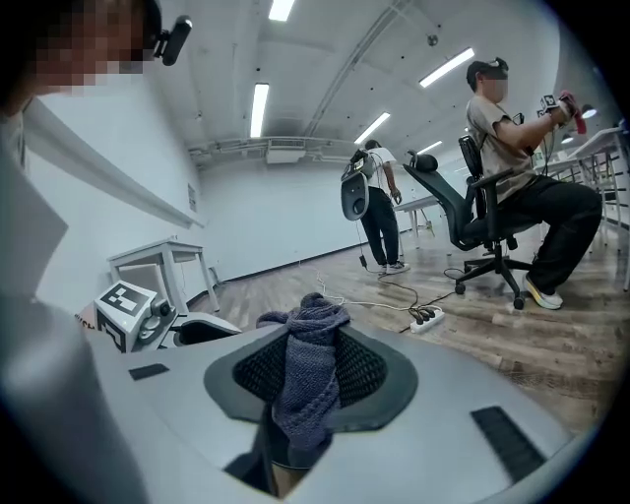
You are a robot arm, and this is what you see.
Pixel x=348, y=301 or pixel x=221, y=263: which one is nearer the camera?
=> Pixel x=348, y=301 is closer.
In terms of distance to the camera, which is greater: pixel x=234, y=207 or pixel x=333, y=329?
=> Pixel x=234, y=207, by depth.
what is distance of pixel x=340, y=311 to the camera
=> That's 9.8 cm.
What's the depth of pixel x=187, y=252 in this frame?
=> 114.4 cm from the camera.
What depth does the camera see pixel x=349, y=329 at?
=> 8.5 cm or so.
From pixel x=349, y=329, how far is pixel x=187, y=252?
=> ~158.5 cm
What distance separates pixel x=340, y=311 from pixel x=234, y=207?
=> That's roughly 383.2 cm.
